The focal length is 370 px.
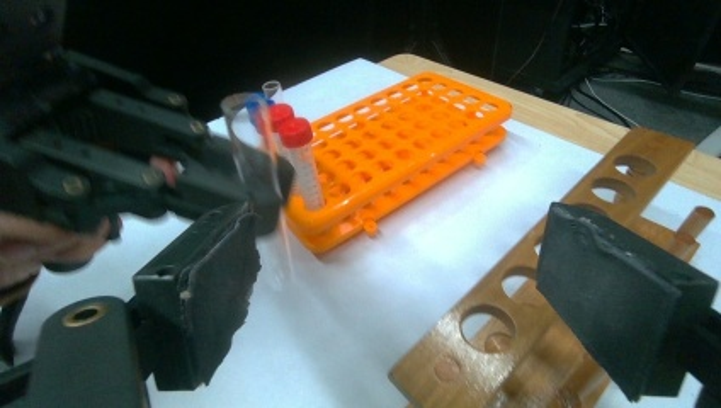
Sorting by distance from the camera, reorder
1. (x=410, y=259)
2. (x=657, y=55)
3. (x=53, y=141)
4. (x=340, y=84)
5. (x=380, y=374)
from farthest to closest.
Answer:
(x=657, y=55) > (x=340, y=84) > (x=410, y=259) > (x=380, y=374) > (x=53, y=141)

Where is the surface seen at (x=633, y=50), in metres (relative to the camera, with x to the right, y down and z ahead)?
(1.238, -0.695, 1.660)

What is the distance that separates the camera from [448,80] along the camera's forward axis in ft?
1.35

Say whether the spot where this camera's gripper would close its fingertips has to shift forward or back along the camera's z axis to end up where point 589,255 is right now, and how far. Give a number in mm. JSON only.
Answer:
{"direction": "back", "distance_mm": 39}

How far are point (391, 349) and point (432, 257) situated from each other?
0.08 m

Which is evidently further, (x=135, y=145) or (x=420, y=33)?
(x=420, y=33)

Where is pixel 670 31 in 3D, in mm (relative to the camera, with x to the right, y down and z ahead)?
(1177, -652, 1391)

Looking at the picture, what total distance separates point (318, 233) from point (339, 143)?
93 millimetres

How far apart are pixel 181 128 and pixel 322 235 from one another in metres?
0.15

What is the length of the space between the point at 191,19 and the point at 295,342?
821 millimetres

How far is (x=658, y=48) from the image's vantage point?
146.0cm

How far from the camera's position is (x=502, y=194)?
337 millimetres

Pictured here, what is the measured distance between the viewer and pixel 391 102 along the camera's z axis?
0.39 metres

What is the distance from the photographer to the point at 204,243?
0.07 m

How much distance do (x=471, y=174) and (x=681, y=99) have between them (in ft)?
5.74

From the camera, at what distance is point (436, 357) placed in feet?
0.50

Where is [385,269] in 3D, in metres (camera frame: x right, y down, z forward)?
(0.020, 0.052, 0.292)

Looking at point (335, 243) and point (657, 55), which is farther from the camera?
point (657, 55)

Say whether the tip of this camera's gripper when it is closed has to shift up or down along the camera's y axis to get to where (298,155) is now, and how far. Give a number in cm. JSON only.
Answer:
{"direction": "up", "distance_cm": 3.7}

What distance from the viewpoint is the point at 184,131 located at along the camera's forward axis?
164mm

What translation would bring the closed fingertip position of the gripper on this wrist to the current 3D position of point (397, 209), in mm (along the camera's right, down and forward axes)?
(25, -1, 225)

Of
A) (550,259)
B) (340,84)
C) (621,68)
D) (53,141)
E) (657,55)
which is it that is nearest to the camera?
(550,259)

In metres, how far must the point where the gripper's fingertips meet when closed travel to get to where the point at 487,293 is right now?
0.08

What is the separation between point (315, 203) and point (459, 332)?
148 mm

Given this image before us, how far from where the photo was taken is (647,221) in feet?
0.90

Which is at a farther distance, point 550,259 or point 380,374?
point 380,374

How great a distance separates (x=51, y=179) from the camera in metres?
0.12
